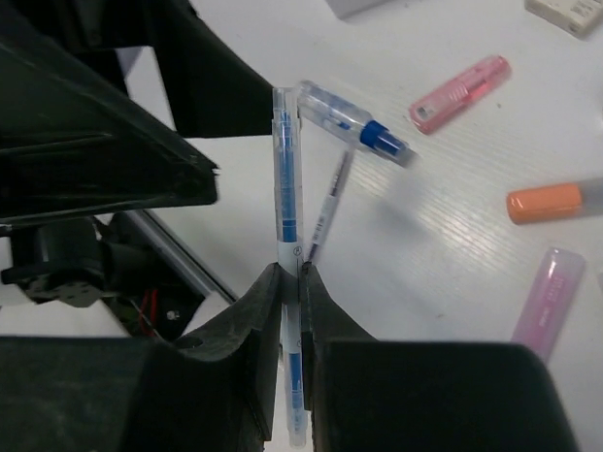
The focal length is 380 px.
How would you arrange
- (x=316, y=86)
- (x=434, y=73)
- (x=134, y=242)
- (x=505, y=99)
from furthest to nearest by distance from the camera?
(x=134, y=242) > (x=316, y=86) > (x=434, y=73) > (x=505, y=99)

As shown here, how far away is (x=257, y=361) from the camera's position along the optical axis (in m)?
0.086

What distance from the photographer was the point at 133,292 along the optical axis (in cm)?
43.5

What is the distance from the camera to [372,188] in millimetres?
349

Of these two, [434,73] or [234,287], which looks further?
[234,287]

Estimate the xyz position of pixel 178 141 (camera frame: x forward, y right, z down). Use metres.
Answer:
(0.117, -0.038, -0.026)

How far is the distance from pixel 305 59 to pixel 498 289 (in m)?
0.301

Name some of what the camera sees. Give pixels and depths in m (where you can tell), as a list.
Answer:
- clear blue-capped tube [354,123]
- thin blue-and-white pen [287,194]: 0.129 m

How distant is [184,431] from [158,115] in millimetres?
536

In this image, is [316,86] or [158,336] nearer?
[316,86]

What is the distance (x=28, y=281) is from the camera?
0.327m

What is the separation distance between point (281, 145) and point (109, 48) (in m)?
0.114

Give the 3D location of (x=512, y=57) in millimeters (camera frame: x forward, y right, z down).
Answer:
(309, 174, -139)

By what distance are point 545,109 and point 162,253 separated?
41.2cm

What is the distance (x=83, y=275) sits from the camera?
355 millimetres

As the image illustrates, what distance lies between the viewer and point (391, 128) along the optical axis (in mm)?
351

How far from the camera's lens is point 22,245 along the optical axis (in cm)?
33.7

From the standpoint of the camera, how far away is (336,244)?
35.7 cm
